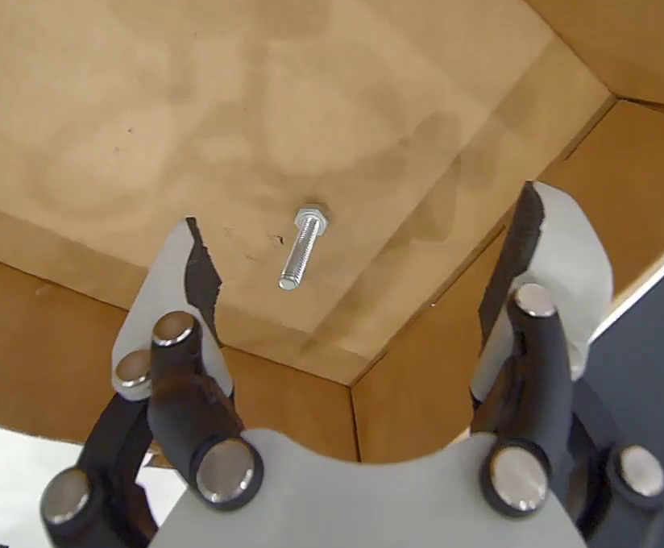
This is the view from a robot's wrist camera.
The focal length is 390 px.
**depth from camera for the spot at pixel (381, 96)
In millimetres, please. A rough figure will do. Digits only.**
137

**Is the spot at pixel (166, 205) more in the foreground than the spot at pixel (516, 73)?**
no

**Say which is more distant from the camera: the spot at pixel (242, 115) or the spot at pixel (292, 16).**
spot at pixel (242, 115)

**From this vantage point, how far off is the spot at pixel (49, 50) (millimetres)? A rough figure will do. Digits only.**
125

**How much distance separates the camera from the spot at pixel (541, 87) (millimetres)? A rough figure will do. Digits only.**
136

